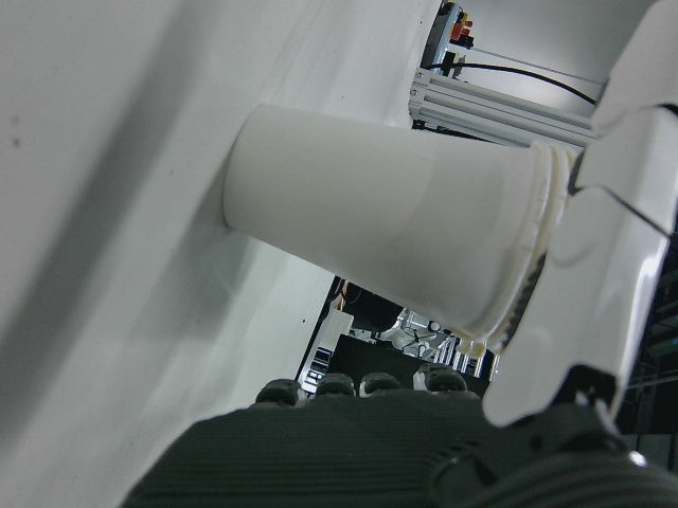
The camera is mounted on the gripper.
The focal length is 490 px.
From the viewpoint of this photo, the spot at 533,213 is 14.6 centimetres away.
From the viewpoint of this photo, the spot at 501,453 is 7.3 centimetres away.
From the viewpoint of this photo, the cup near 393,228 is 15.8 centimetres away.
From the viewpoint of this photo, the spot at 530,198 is 14.7 centimetres away.
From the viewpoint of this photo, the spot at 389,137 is 17.0 centimetres away.
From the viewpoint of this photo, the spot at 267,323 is 32.6 centimetres away.
